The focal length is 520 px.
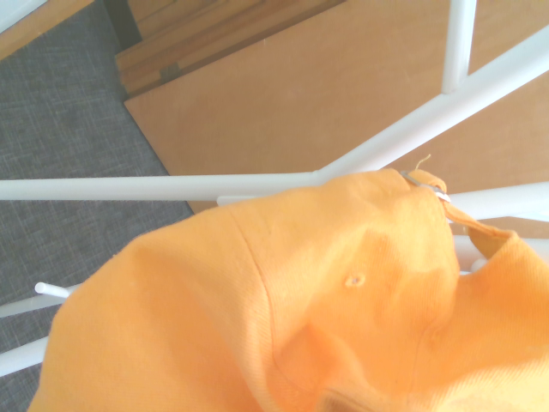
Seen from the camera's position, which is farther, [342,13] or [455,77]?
[342,13]

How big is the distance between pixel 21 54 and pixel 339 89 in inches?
41.34

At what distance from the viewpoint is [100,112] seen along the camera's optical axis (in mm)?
1980

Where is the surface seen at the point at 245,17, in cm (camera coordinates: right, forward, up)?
(-9.9, 173.9, 61.0)

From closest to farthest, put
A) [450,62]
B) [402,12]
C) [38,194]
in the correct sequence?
1. [450,62]
2. [38,194]
3. [402,12]

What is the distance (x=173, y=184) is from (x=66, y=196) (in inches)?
4.41

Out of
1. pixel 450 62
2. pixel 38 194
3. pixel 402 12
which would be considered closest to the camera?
pixel 450 62

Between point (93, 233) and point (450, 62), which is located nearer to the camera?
point (450, 62)

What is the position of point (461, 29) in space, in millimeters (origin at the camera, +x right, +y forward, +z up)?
(94, 266, 87)

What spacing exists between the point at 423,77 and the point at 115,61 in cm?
122.8

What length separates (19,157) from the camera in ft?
5.46

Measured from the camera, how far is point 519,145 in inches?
59.24

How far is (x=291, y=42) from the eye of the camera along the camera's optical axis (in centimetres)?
166.9

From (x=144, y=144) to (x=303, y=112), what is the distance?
2.463 feet

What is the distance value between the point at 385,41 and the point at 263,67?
0.42m

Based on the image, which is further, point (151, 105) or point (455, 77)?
point (151, 105)

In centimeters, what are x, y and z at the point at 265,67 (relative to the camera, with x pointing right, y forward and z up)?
(-3.4, 174.1, 44.7)

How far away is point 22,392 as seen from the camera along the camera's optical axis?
58.41 inches

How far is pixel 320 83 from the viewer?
1.68 meters

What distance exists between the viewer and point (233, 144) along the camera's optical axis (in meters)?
1.91

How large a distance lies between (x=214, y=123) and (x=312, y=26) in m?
0.52

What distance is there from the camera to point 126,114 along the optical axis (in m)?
2.09

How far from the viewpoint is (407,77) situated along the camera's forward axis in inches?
60.80
